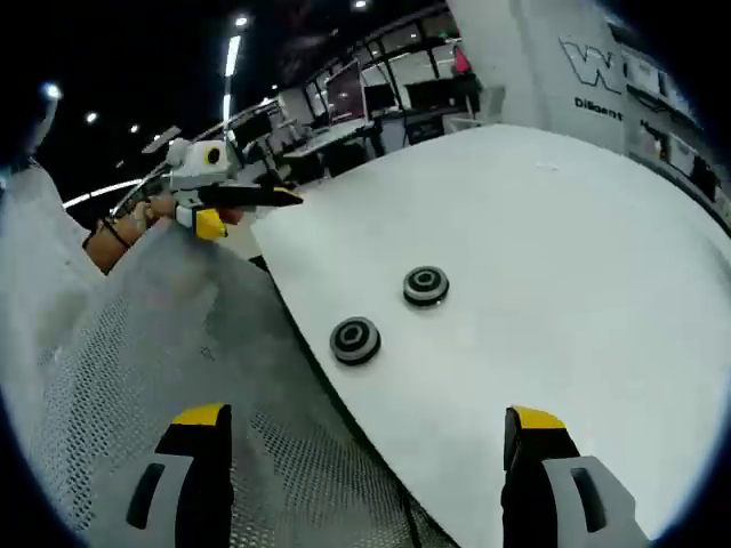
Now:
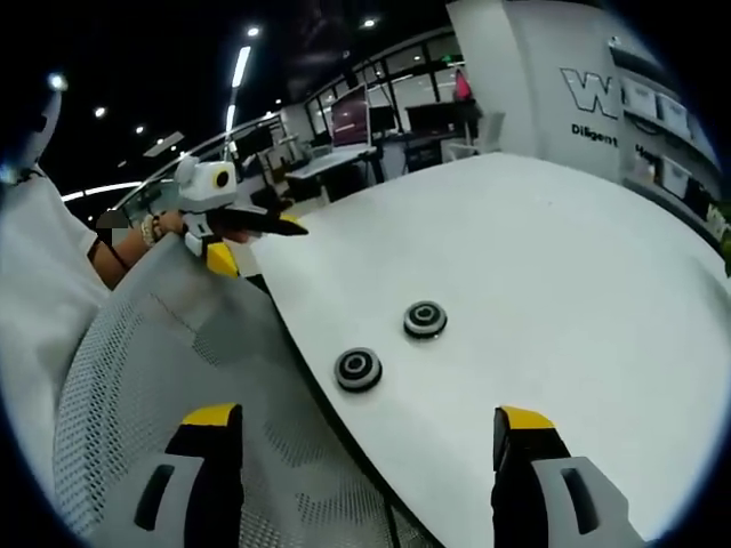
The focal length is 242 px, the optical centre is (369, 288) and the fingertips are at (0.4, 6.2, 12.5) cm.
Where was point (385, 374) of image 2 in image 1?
[384, 344]
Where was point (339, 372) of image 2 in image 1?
[335, 344]
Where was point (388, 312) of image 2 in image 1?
[387, 279]
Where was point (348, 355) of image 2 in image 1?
[344, 326]
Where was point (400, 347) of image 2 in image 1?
[399, 315]
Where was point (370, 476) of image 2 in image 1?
[373, 458]
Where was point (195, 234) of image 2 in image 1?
[185, 205]
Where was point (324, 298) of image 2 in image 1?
[320, 268]
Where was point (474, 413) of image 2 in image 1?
[480, 389]
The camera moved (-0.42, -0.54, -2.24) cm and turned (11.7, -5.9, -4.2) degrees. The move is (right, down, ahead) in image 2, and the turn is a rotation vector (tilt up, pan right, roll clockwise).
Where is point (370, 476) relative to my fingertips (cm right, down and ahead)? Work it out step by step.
Same point in image 1: (373, 458)
Lens distortion: too large to triangulate
Estimated depth ~ 15.6 cm
Right of the camera ~ 0.1 cm
Down from the camera ~ 15.5 cm
Offset = (right, down, depth) - fingertips = (0.1, 15.5, 15.6) - (0.4, 6.2, 12.5) = (-0.3, 9.3, 3.1) cm
Would the fingertips close on that exact spot? no
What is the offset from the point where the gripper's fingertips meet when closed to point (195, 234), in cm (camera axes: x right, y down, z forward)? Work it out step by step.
Same point in image 1: (185, 205)
Lens distortion: too large to triangulate
Estimated depth ~ 22.1 cm
Right of the camera ~ -19.9 cm
Down from the camera ~ -6.2 cm
Offset = (right, down, depth) - fingertips = (-19.9, -6.2, 22.1) - (0.4, 6.2, 12.5) = (-20.3, -12.4, 9.6) cm
Would the fingertips close on that exact spot? no
